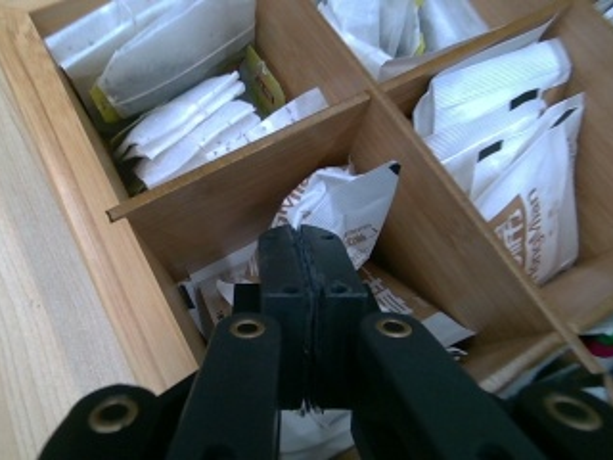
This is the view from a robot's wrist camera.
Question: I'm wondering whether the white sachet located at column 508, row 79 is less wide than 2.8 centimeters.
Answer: Yes

